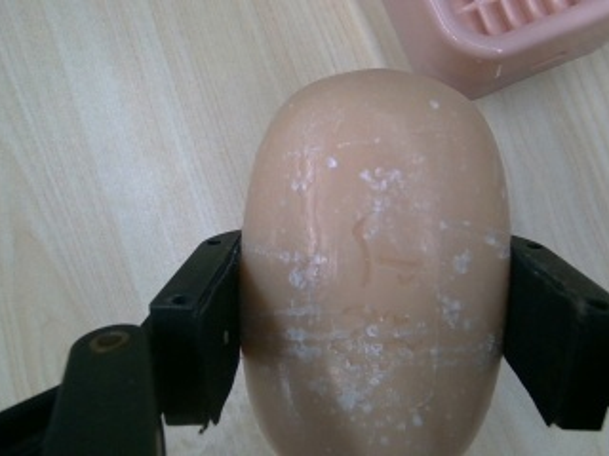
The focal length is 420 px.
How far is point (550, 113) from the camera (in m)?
0.163
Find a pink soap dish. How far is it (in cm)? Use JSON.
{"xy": [480, 42], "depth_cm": 13.1}
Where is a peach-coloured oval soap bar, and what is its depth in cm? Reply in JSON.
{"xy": [375, 261], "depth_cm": 7.1}
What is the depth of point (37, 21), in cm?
17.1
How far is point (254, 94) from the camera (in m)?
0.167
